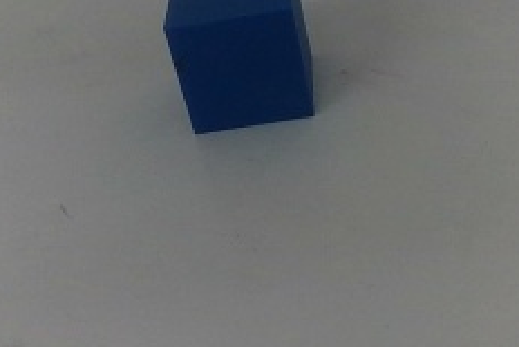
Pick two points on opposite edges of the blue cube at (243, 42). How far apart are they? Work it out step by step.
True size ≈ 5.3 cm
Endpoints: (173, 55), (305, 32)
Apparent size = sqrt((305 - 173)^2 + (55 - 32)^2) = 134 px
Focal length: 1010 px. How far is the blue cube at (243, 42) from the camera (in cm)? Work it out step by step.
Distance from the camera = focal length * true size / apparent size = 1010 * 5.3 / 134 = 39.9 cm
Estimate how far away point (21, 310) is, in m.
0.353
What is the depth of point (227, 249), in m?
0.360
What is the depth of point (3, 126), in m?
0.457
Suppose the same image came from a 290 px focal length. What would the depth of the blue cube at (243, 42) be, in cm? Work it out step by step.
Distance from the camera = focal length * true size / apparent size = 290 * 5.3 / 134 = 11.5 cm
